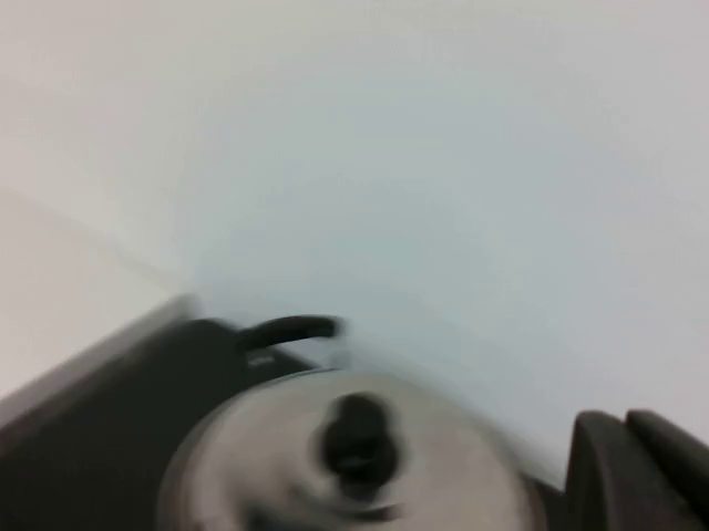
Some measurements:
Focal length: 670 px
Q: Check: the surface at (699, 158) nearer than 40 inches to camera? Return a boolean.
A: True
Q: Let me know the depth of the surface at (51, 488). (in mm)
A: Depth: 541 millimetres.
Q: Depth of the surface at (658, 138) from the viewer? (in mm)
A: Approximately 422 millimetres.
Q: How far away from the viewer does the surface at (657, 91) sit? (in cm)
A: Roughly 40.9 centimetres.
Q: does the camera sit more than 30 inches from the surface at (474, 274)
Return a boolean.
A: False
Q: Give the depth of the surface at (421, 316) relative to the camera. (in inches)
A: The depth is 23.9 inches.
